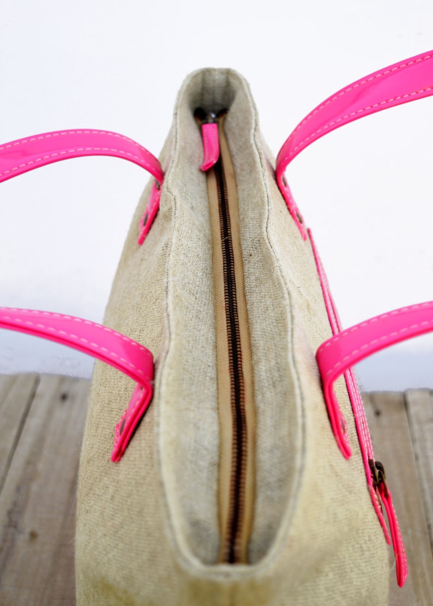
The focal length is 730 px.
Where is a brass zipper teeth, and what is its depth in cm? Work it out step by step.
Position in the image: (235, 375)
Edges: (220, 160), (239, 560)
Size in pixels = sqrt((239 - 220)^2 + (560 - 160)^2) = 400 px
True size: about 22.0 cm
Distance = focal length * true size / size in pixels = 730 * 22.0 / 400 = 40.1 cm
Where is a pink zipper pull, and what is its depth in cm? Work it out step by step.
Position in the image: (209, 138)
Edges: (203, 110), (211, 168)
Size in pixels = sqrt((211 - 203)^2 + (168 - 110)^2) = 59 px
True size: about 4.3 cm
Distance = focal length * true size / size in pixels = 730 * 4.3 / 59 = 53.2 cm
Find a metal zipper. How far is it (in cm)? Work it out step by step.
Position in the image: (232, 359)
Edges: (220, 114), (241, 562)
Size in pixels = sqrt((241 - 220)^2 + (562 - 114)^2) = 448 px
True size: about 25.3 cm
Distance = focal length * true size / size in pixels = 730 * 25.3 / 448 = 41.2 cm
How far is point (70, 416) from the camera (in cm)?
72.6
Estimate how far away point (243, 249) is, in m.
0.46
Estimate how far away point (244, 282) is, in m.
0.45
